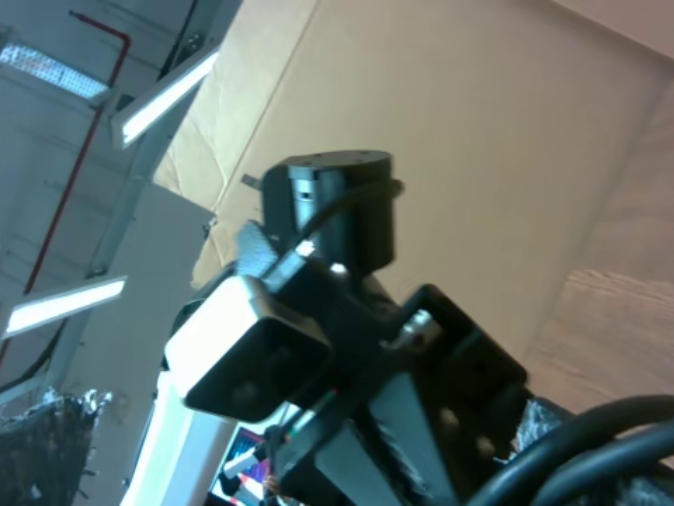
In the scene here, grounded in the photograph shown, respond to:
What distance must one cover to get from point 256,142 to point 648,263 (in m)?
0.71

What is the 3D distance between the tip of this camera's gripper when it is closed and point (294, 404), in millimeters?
92

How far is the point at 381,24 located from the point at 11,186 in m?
3.69

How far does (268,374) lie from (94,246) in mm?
4047

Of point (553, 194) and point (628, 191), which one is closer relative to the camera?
point (628, 191)

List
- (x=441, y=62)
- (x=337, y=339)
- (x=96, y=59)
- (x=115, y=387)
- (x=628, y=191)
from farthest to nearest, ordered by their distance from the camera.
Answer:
(x=115, y=387)
(x=96, y=59)
(x=441, y=62)
(x=628, y=191)
(x=337, y=339)

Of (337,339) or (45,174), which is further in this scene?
(45,174)

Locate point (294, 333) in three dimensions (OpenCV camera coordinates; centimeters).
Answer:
(-1.4, 2.7, 14.9)

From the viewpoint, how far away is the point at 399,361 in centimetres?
16.9

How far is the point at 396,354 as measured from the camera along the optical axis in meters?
0.17

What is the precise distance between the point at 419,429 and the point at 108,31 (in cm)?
403.4

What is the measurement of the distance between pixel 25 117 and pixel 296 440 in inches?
154.79

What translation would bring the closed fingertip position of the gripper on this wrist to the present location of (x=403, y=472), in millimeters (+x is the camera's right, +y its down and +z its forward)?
(27, 37, 54)

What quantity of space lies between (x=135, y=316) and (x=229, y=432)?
3.92m

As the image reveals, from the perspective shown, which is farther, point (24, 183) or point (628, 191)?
point (24, 183)

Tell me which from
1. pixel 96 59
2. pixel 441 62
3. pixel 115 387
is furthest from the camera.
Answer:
pixel 115 387

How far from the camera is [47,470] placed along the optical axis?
75mm

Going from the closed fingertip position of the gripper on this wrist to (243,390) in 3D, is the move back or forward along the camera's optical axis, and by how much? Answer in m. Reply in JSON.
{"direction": "forward", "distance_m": 0.057}

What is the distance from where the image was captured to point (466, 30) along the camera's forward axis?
88.4 centimetres

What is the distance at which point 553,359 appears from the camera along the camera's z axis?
812mm

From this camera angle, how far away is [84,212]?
3644 mm

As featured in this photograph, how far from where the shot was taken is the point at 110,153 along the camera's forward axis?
11.727ft

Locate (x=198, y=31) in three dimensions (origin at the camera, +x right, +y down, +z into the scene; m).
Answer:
(-1.081, -1.724, 3.466)

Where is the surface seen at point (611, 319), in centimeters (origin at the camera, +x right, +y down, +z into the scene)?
(41.6, 10.1, 71.5)

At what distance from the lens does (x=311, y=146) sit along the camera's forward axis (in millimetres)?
929

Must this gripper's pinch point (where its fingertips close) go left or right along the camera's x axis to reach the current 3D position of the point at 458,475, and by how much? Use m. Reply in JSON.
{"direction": "right", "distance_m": 0.043}

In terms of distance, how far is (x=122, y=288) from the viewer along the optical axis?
379.8 centimetres
